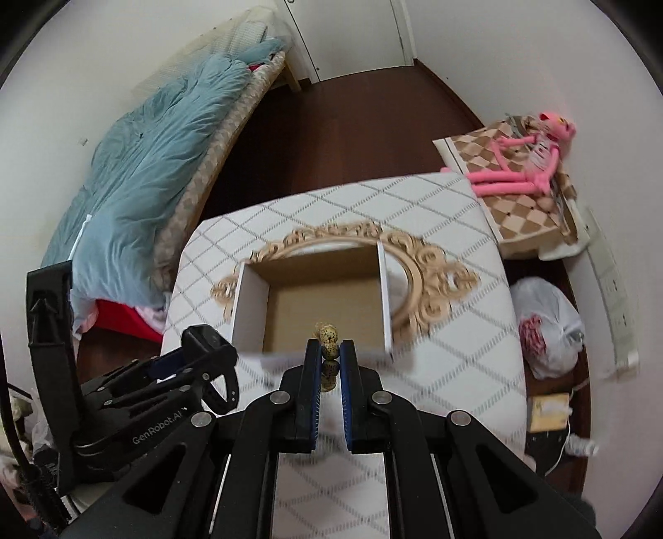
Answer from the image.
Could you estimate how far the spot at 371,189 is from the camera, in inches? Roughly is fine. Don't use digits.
Sixteen inches

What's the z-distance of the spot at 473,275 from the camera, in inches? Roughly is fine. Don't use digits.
Eleven inches

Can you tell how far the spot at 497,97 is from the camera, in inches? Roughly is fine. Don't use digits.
Twenty-six inches

